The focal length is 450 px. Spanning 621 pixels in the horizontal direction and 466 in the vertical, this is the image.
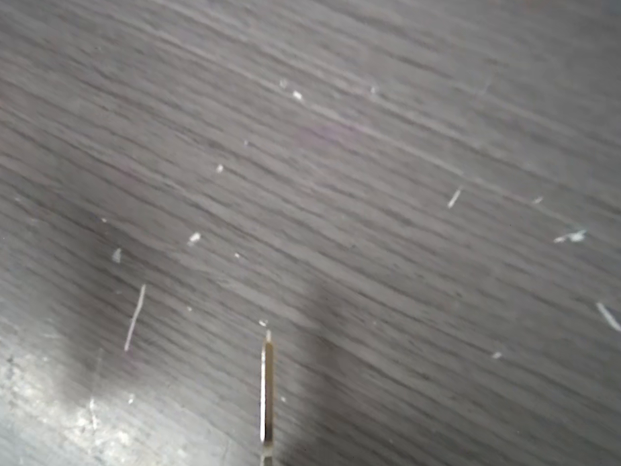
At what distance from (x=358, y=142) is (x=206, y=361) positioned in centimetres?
6.3

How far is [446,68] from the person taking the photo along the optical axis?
0.364 feet

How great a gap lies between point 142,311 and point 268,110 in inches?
2.25

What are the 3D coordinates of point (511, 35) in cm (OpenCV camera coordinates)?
(4.4, -4.1, 11.1)

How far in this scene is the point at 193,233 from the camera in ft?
0.369

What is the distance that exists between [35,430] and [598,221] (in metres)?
0.146

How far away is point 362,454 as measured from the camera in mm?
105

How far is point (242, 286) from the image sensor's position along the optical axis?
110mm

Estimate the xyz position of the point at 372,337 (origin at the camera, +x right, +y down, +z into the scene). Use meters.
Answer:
(0.014, 0.024, 0.107)

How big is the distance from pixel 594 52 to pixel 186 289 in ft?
0.348

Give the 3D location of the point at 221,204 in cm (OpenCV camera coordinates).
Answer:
(-2.3, -0.6, 11.2)

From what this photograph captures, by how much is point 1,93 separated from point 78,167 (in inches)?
1.21

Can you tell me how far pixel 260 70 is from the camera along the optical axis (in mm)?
114

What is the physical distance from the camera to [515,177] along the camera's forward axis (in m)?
0.108

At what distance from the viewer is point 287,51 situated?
0.114 meters

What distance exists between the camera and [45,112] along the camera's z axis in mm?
118

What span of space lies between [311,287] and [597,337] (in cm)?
6.3

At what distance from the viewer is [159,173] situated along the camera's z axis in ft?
0.375
